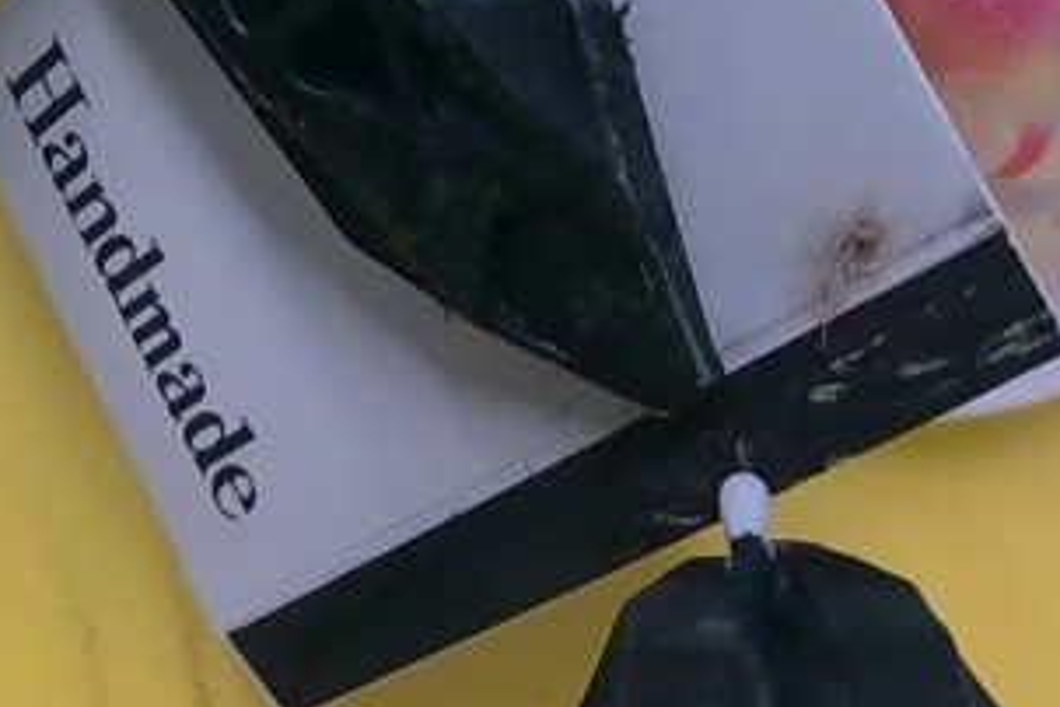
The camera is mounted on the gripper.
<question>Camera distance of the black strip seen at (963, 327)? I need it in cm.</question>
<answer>10.6 centimetres</answer>
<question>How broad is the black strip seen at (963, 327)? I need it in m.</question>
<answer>0.011 metres</answer>
